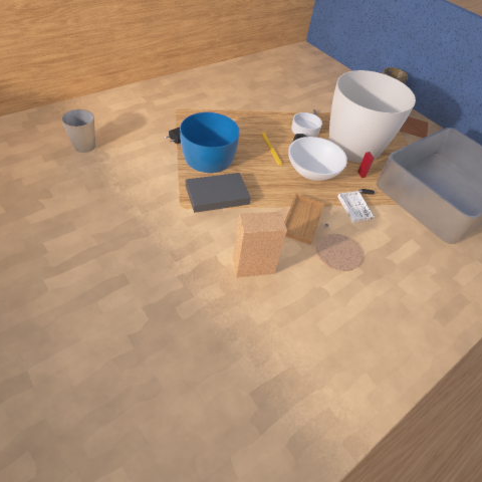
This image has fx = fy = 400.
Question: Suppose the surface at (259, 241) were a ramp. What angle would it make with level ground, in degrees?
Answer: around 90 deg

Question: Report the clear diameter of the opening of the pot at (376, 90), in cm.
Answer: around 19 centimeters

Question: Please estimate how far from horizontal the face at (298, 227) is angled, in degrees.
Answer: around 1 deg

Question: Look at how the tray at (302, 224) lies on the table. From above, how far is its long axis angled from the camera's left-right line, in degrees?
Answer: around 70 deg

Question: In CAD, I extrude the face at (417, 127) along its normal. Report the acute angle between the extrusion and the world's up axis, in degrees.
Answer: around 0 deg

